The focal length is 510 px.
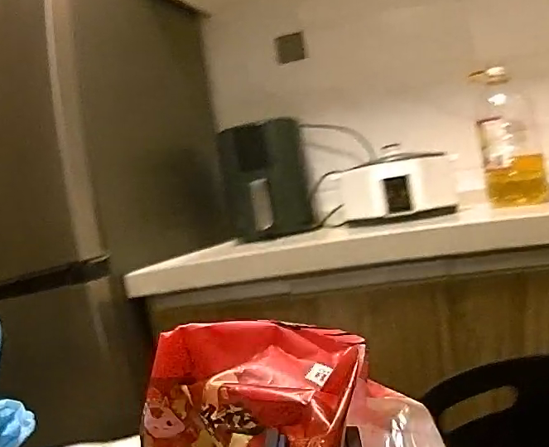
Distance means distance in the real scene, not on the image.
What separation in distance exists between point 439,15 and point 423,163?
0.542 meters

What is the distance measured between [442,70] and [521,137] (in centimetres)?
34.7

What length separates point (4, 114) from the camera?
0.965 metres

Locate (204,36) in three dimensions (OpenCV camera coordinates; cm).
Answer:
(-22.6, -60.7, 154.3)

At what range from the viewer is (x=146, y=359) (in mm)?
1027

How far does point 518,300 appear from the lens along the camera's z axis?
2.561ft

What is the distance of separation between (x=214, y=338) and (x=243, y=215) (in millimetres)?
1108

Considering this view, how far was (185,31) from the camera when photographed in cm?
143.3

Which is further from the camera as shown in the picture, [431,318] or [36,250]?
[36,250]

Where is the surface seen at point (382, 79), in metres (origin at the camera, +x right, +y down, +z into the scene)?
(0.294, -0.416, 1.371)

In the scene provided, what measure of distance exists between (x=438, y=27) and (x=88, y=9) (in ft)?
2.993

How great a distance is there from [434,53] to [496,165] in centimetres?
42.0

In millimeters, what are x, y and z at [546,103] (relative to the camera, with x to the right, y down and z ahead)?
(728, -361, 1216)

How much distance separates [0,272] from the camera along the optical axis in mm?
1010

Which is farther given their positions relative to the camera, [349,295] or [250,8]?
[250,8]

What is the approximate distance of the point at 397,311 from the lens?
2.812 ft

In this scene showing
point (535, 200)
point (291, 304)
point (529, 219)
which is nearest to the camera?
point (529, 219)

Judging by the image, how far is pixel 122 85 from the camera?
3.656 feet

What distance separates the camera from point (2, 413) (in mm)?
185

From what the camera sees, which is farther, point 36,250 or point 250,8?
point 250,8

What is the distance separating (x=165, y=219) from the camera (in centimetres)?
120.8

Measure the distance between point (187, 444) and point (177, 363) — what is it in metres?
0.025

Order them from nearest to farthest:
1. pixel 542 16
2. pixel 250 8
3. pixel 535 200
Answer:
pixel 535 200 → pixel 542 16 → pixel 250 8
